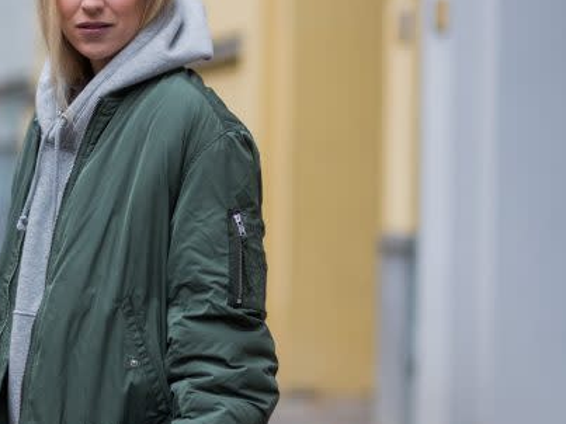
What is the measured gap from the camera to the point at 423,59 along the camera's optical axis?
772 cm

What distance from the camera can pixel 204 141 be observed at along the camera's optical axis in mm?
2782

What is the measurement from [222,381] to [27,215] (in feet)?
1.62

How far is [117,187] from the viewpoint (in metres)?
2.79

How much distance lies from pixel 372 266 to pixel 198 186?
25.9ft

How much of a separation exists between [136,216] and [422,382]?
5008mm

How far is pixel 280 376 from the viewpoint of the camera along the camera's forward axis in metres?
10.5

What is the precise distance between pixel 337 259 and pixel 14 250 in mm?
7605

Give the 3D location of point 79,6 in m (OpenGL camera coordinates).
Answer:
(-0.32, 0.33, -2.91)

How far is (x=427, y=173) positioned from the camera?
7.62 metres

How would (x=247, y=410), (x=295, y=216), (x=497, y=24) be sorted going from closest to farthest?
(x=247, y=410) → (x=497, y=24) → (x=295, y=216)

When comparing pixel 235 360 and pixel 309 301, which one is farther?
pixel 309 301

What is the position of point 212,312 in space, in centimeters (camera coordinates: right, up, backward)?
(-10, -15, -272)

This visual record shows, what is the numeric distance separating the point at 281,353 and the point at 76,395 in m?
7.63

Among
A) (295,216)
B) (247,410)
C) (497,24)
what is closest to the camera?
(247,410)

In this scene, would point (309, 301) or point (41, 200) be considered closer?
point (41, 200)

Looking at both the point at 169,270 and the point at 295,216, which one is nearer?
the point at 169,270

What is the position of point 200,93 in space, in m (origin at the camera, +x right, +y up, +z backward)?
(-0.13, 0.18, -2.86)

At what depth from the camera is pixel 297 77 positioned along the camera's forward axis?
10.3 m

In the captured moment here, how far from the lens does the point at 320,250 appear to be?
412 inches

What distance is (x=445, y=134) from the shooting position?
7406mm

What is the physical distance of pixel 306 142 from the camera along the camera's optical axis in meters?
10.4

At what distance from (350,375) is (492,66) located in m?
3.55
